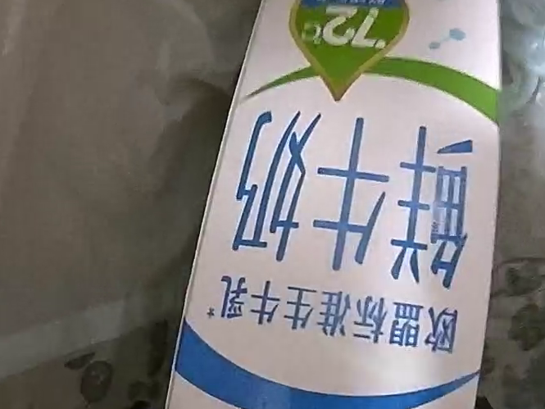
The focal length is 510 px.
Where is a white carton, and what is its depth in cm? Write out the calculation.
Position in the image: (329, 351)
Opposite edges: (195, 260), (485, 313)
Size in the image = √((485 − 195)² + (313 − 260)²) = 295 px
True size ≈ 6.2 cm
Distance from the camera = focal length × true size ÷ size in the image = 510 × 6.2 ÷ 295 = 10.7 cm
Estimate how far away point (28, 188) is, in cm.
9.2
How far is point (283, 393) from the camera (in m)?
0.097
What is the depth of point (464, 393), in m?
0.094
